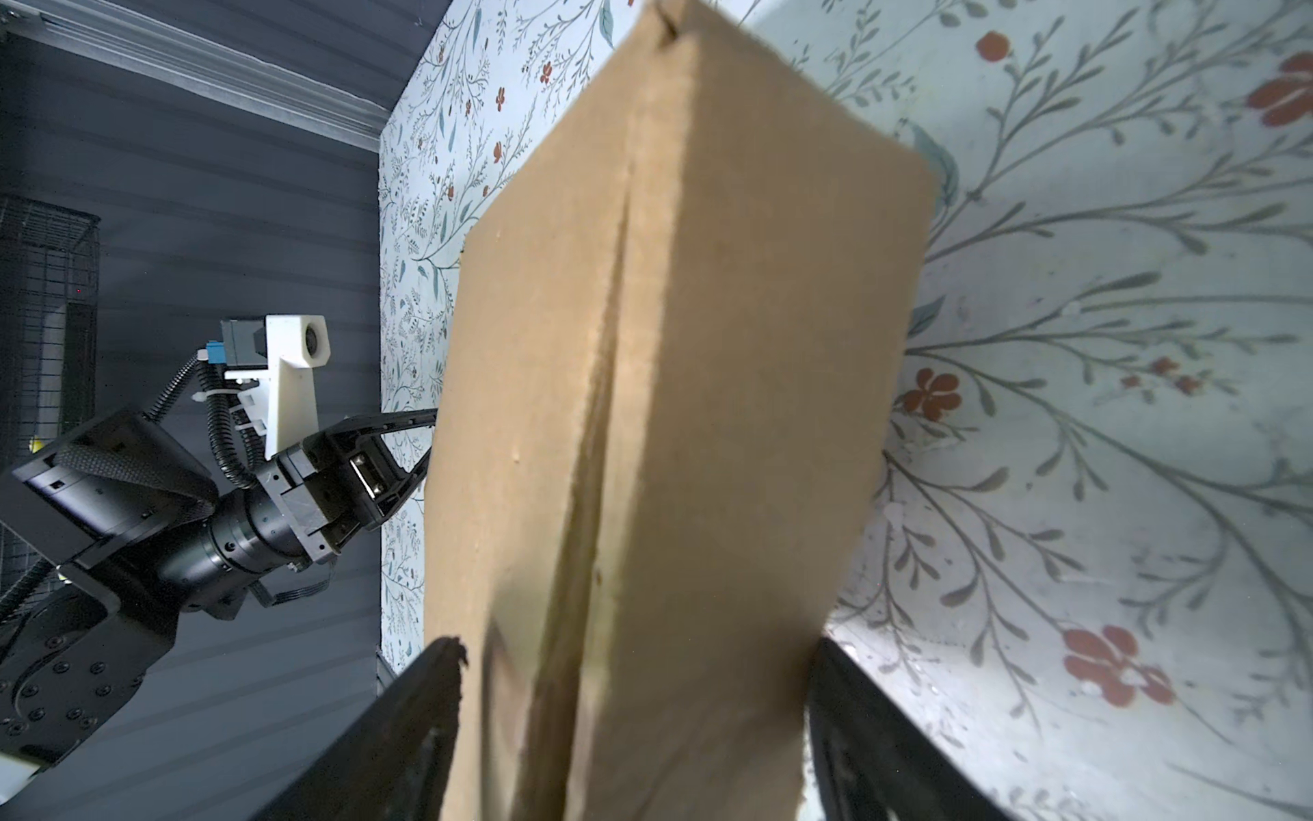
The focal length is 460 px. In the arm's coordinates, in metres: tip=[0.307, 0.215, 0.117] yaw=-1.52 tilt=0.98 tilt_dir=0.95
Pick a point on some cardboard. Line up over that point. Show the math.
Cardboard: pixel (690, 263)
Spot straight below the gripper: (854, 565)
Error right in the picture: about 0.033 m, after correcting for the viewing angle (in raw pixels, the point is left of the landing spot)
Error up in the picture: about 0.065 m
Picture right, in the arm's axes = (cos(yaw), sin(yaw)) = (cos(-1.52), sin(-1.52)) = (0.051, -0.999)
Picture up, in the arm's axes = (-sin(yaw), cos(yaw)) = (0.999, 0.051)
Move = error right * picture right + error up * picture up = 0.033 * (0.051, -0.999) + 0.065 * (0.999, 0.051) = (0.067, -0.030) m
Goal = tip + move = (0.307, 0.215) + (0.067, -0.030) = (0.374, 0.185) m
Length of the move = sqrt(0.067^2 + (-0.030)^2) = 0.073 m
Lined up before moving (within 0.02 m)? 0.073 >= 0.02, so no
